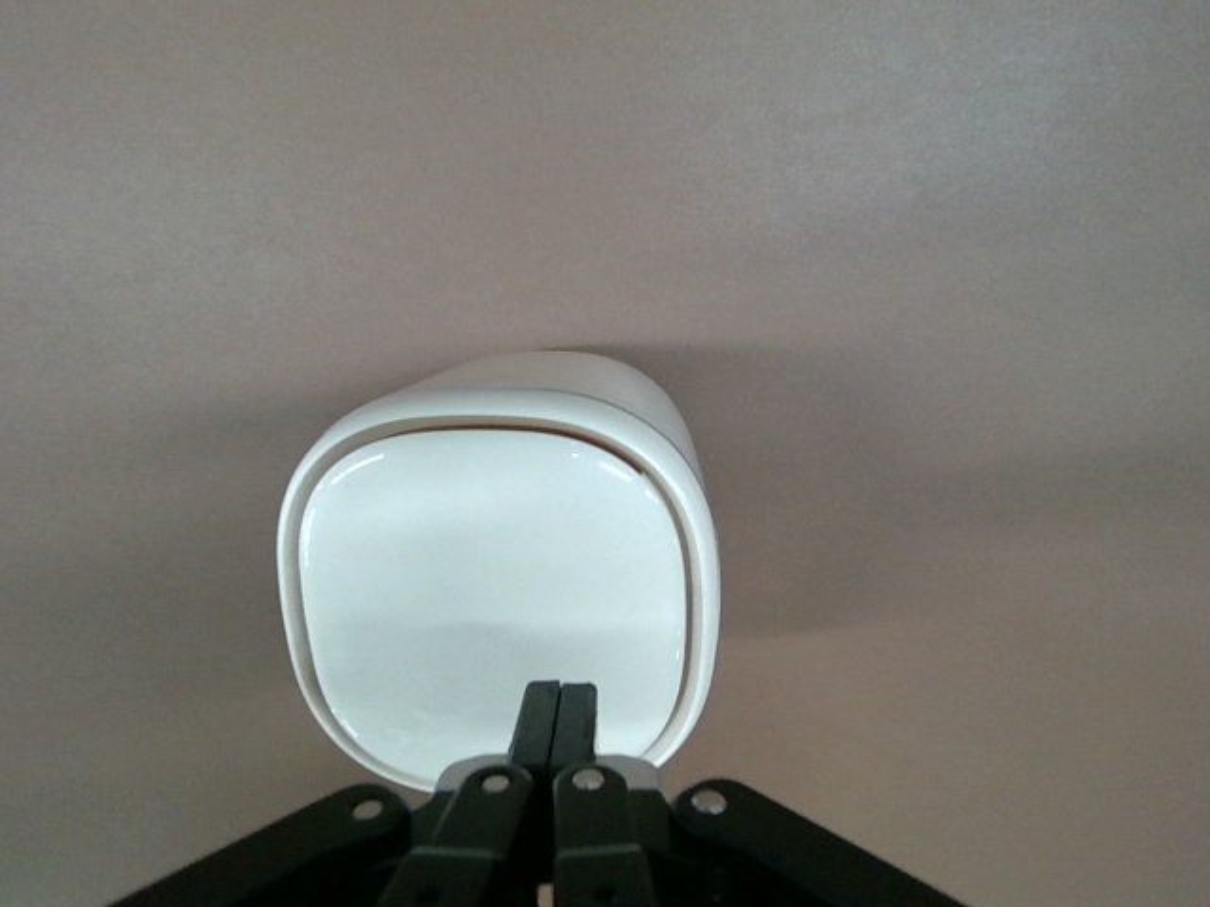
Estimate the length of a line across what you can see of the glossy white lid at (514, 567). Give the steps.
Real size ≈ 12.8 cm
Edge pixels: (281, 594), (715, 544)
Size in the image = √((715 - 281)² + (594 - 544)²) = 437 px
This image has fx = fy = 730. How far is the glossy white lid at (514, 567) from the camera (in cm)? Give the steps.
Distance = focal length · real size / size in the image = 730 · 12.8 / 437 = 21.4 cm
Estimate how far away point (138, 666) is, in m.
0.384
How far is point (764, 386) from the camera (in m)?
0.319
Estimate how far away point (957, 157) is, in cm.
28.9
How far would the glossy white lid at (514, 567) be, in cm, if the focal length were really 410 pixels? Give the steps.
Distance = focal length · real size / size in the image = 410 · 12.8 / 437 = 12.0 cm
